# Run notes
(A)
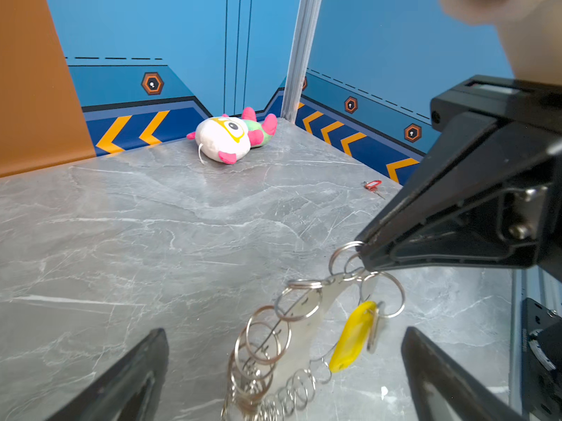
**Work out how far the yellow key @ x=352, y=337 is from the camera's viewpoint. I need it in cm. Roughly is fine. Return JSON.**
{"value_cm": 13}

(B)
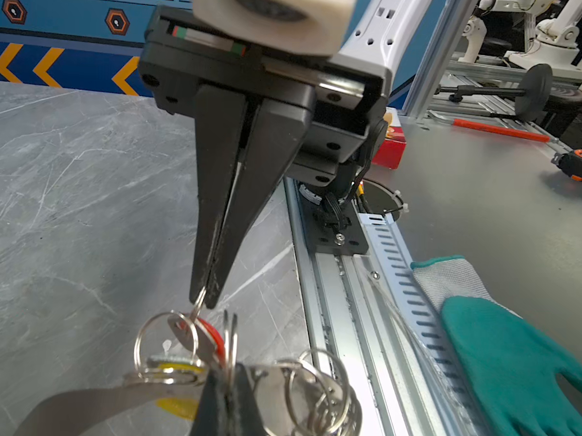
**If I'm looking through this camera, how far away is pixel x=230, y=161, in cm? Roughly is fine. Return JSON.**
{"value_cm": 12}

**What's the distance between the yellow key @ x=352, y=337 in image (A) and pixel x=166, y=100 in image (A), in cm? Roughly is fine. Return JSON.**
{"value_cm": 60}

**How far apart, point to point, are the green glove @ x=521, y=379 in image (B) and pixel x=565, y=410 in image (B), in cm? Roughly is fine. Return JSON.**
{"value_cm": 3}

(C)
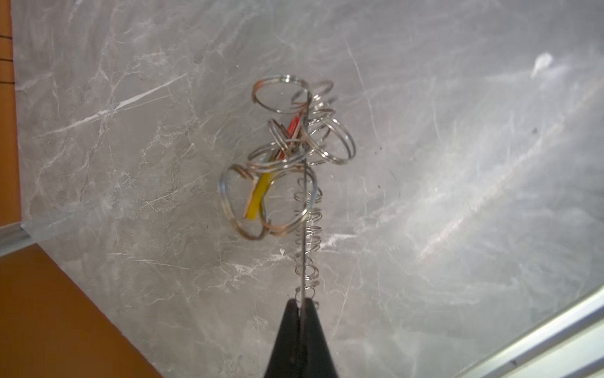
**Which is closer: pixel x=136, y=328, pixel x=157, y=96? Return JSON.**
{"value": "pixel x=157, y=96"}

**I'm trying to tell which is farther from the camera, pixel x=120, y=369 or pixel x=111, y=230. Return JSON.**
{"value": "pixel x=120, y=369"}

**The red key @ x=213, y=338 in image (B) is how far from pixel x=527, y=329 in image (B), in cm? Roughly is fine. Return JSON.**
{"value_cm": 34}

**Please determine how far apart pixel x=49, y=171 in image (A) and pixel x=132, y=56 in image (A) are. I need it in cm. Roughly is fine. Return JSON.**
{"value_cm": 25}

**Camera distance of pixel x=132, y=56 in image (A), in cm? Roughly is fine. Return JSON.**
{"value_cm": 45}

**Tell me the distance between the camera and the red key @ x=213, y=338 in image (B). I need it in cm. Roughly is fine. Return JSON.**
{"value_cm": 11}

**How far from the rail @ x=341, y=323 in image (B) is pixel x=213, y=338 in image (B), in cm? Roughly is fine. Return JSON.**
{"value_cm": 24}

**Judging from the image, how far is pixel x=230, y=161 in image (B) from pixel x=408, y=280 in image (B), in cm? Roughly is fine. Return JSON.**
{"value_cm": 31}

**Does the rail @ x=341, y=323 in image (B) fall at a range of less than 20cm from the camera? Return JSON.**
{"value": false}

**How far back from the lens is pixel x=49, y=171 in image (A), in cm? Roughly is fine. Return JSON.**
{"value_cm": 42}

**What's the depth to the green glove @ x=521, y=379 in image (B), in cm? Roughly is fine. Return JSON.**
{"value_cm": 31}

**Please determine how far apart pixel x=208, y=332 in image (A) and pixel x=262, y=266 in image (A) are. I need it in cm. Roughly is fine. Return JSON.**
{"value_cm": 11}

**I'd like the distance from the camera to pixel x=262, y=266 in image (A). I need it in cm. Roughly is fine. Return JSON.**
{"value_cm": 36}

